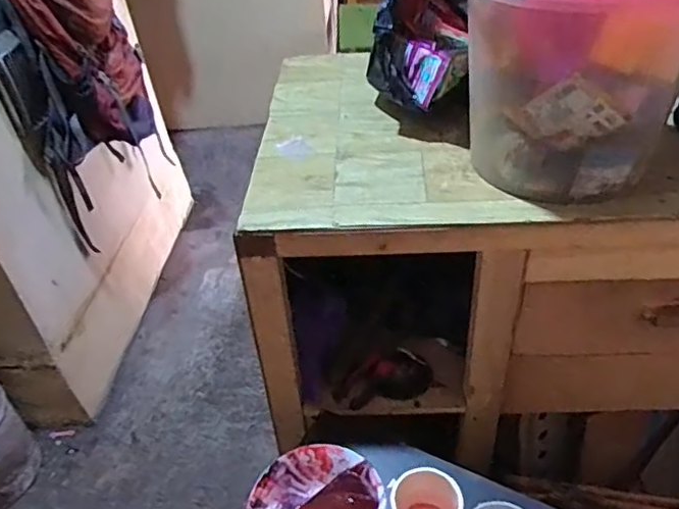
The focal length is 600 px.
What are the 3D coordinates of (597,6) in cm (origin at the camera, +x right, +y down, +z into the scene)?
(23.5, -22.5, 55.2)

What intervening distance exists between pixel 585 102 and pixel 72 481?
168.1cm

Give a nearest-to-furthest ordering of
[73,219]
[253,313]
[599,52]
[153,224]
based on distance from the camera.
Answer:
[599,52], [253,313], [73,219], [153,224]

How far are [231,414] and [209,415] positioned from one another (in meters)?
0.07

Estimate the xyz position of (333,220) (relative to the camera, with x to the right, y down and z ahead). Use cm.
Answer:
(-0.6, -3.9, 70.6)

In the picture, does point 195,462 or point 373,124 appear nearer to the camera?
point 373,124

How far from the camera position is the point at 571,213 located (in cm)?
69.9

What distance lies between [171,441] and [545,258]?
1402mm

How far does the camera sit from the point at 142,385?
1.93 metres

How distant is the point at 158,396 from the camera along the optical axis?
6.218ft

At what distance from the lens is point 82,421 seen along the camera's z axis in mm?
1815

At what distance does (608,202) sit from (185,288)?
1.85 m

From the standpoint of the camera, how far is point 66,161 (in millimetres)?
1633

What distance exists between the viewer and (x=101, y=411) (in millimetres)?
1850

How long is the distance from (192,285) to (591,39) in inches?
75.31

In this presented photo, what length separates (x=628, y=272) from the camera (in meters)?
0.70

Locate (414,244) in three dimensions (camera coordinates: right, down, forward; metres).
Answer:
(0.087, -0.011, 0.698)

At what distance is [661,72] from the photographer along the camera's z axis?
594mm

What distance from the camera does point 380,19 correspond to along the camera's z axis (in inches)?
32.23

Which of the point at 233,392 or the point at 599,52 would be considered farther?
the point at 233,392

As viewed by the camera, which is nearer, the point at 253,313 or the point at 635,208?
the point at 635,208

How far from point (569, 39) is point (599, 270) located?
0.26m

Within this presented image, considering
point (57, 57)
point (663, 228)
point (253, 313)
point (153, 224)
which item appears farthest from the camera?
point (153, 224)
